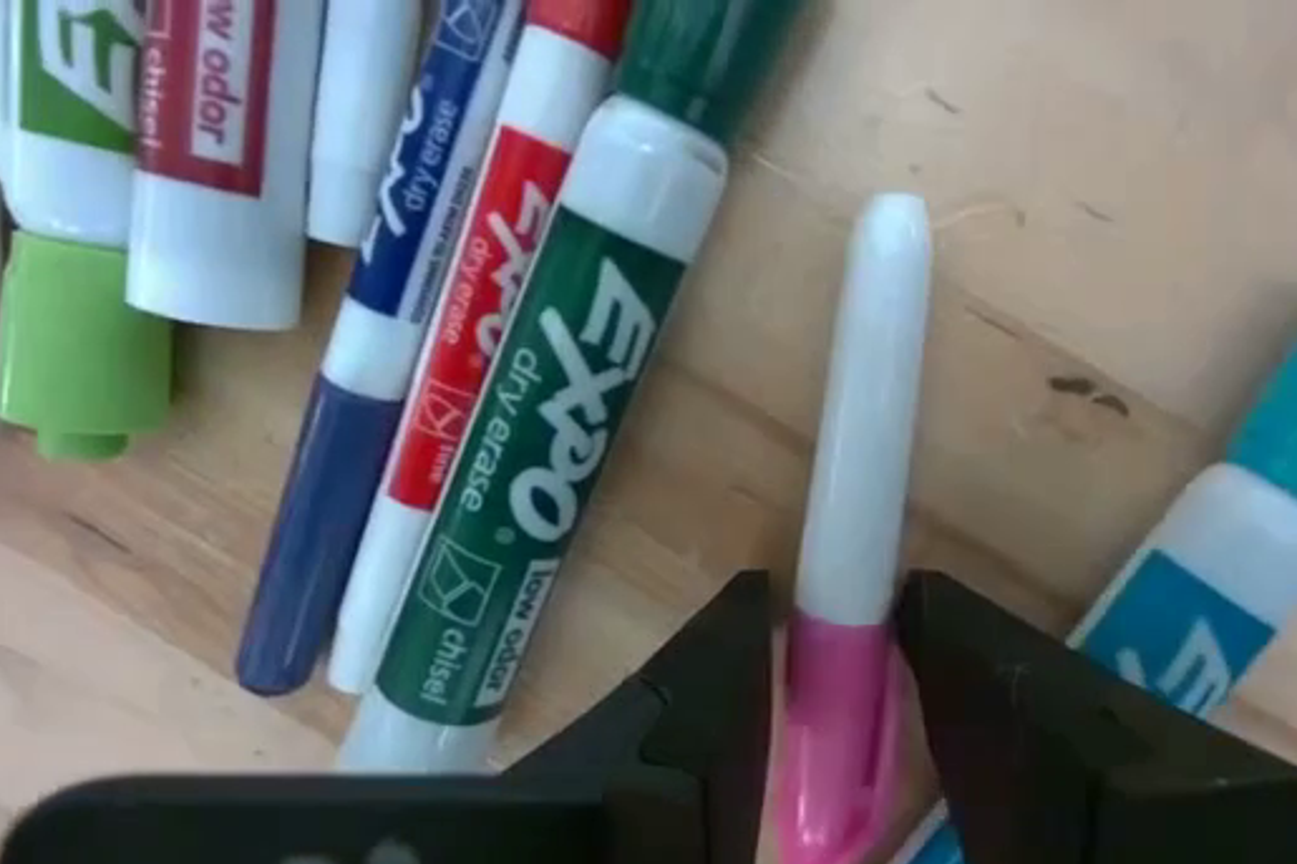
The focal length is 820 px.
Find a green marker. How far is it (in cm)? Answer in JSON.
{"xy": [550, 454], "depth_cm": 9.3}
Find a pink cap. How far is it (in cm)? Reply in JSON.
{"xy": [839, 731], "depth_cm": 10.1}
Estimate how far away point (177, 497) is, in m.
0.116
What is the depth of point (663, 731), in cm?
6.4
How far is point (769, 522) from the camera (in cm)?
10.8
